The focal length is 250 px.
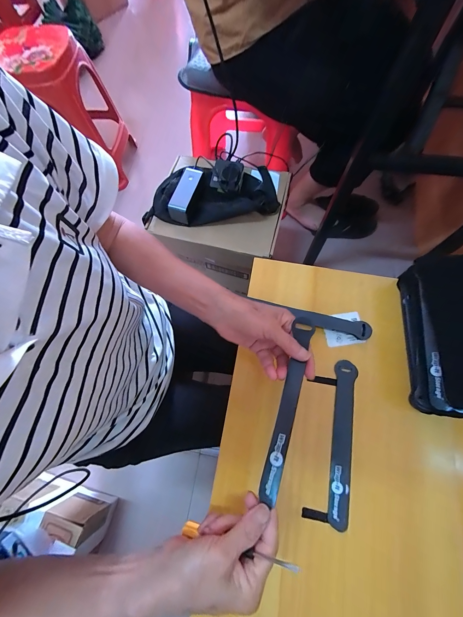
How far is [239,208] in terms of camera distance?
0.624 metres

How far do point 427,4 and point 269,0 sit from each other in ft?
0.918

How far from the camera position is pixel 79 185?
0.245m

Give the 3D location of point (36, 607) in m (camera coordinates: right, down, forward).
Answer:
(-0.164, 0.251, 0.211)

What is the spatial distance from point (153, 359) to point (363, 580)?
380mm

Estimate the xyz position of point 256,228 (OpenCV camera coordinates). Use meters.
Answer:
(0.062, -0.199, 0.625)

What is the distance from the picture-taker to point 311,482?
31.9 centimetres

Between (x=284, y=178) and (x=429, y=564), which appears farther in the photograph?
(x=284, y=178)

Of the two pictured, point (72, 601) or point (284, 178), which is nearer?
point (72, 601)

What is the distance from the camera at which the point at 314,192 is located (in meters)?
1.014

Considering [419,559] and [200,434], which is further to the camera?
[200,434]

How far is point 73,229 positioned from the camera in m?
0.218

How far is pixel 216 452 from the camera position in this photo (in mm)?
767

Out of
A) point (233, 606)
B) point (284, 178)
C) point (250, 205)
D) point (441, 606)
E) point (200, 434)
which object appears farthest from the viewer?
point (284, 178)

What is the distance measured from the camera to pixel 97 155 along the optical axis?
258 mm

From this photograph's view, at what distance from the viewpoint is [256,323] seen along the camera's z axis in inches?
11.12

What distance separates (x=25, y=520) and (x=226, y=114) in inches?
58.25

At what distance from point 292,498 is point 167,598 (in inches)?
6.76

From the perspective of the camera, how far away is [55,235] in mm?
191

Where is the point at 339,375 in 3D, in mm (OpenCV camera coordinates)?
(156, 97, 363)

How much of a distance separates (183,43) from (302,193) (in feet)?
6.826

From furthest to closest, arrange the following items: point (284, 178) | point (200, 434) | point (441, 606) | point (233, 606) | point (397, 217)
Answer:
point (397, 217)
point (284, 178)
point (200, 434)
point (441, 606)
point (233, 606)

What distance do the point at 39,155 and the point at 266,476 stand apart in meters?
0.349
